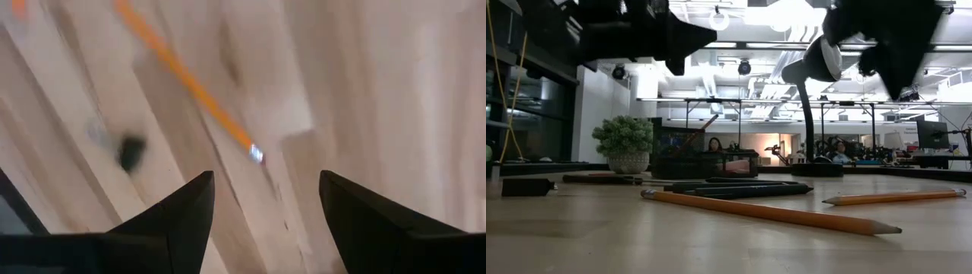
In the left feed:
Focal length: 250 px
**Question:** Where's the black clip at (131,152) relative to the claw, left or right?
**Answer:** Left.

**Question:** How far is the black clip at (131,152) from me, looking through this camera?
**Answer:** Approximately 22.7 cm.

